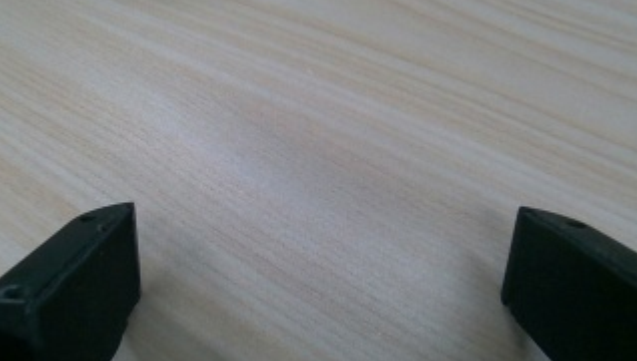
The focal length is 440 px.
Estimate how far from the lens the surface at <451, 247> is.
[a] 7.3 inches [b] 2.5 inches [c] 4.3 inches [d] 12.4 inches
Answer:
c
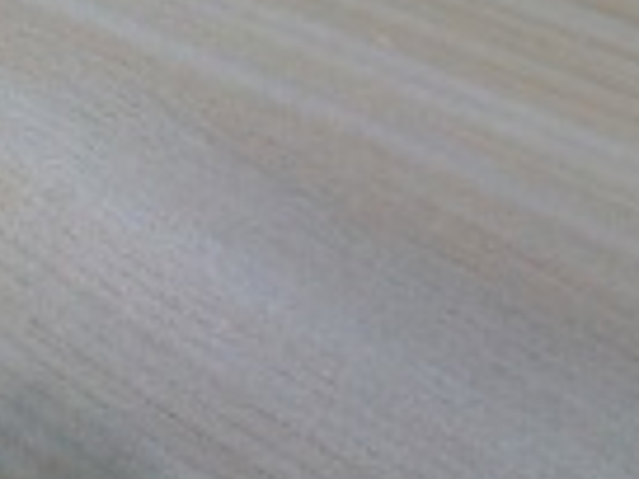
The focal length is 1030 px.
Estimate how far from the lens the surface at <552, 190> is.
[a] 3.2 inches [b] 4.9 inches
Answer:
b
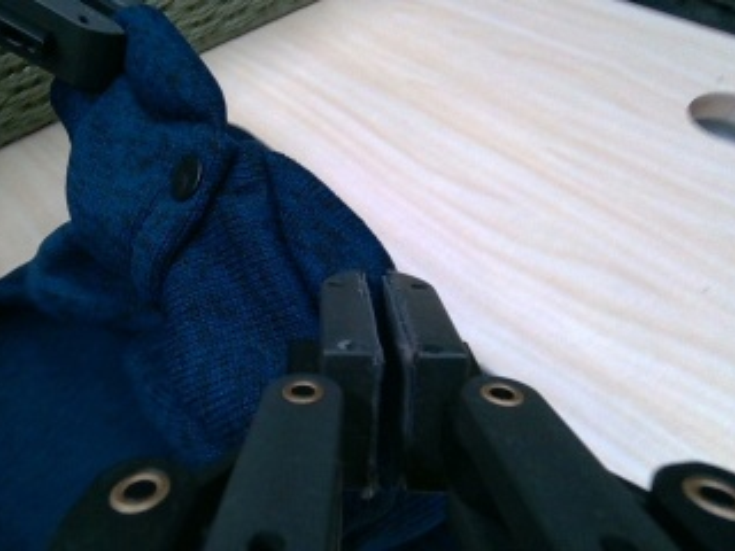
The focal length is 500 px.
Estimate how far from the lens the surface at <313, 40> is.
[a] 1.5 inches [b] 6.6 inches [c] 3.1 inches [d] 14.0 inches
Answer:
d
